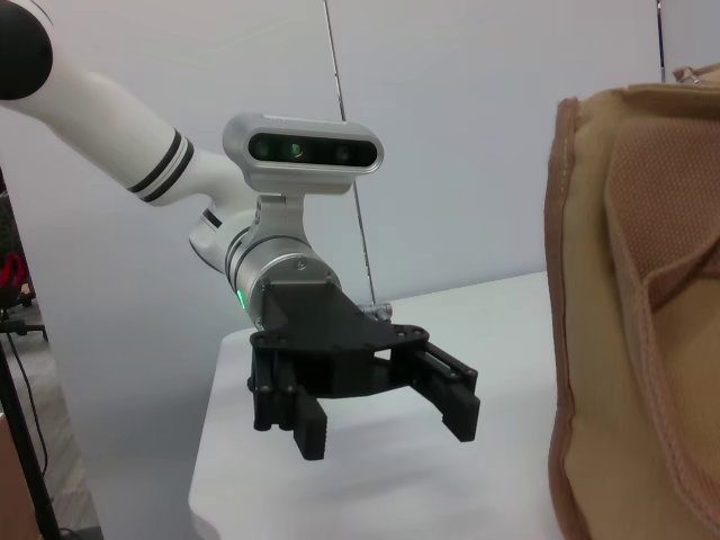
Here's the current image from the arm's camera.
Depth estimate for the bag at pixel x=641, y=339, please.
10.3 inches
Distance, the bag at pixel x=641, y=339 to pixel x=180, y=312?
25.9 inches
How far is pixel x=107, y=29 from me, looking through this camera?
30.1 inches
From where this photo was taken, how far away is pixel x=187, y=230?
31.9 inches
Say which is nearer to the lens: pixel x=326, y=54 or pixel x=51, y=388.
pixel x=326, y=54
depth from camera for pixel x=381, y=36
31.8 inches
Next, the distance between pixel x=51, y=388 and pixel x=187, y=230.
95.4 inches
